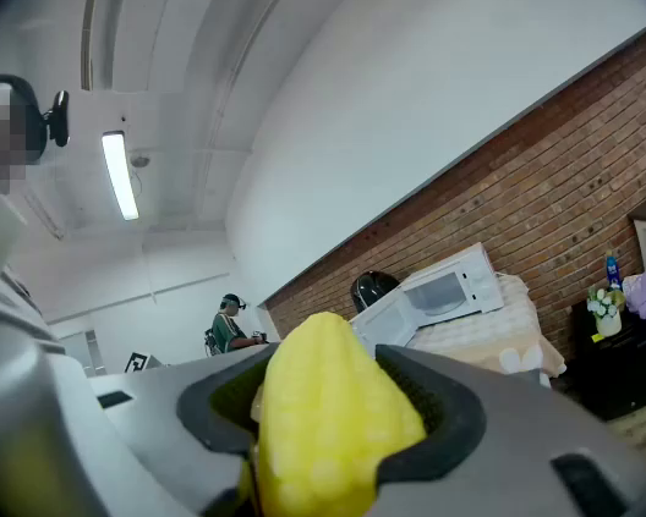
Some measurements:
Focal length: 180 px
More than 5 centimeters between the camera and point (206, 363)?
A: Yes
B: No
=> A
What's farther from the viewpoint: point (168, 295) or point (294, 401)?
A: point (168, 295)
B: point (294, 401)
=> A
Distance of point (251, 214) from the lens?
A: 142 centimeters
B: 222 centimeters
C: 90 centimeters
=> B
What's farther from the viewpoint: point (290, 119) or point (419, 135)?
A: point (290, 119)
B: point (419, 135)
=> A
What is the depth value of point (478, 117)?
A: 54 centimeters
B: 35 centimeters
=> A
